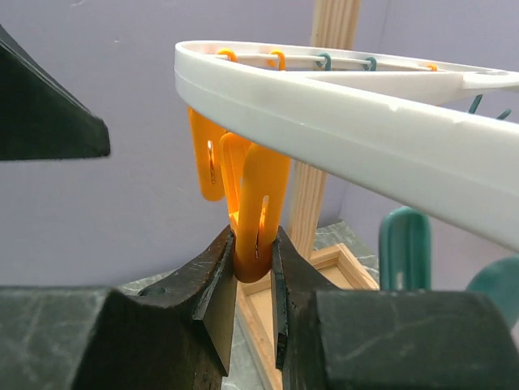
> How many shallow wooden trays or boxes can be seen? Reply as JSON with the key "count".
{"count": 1}
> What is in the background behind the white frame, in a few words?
A plain, pale grey wall
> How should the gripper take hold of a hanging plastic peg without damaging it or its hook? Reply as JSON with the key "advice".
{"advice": "Squeeze it gently between the jaws and avoid pulling hard, as it hangs from the frame by a small hook."}
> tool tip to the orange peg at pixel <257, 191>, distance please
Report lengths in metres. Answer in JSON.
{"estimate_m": 0.048}
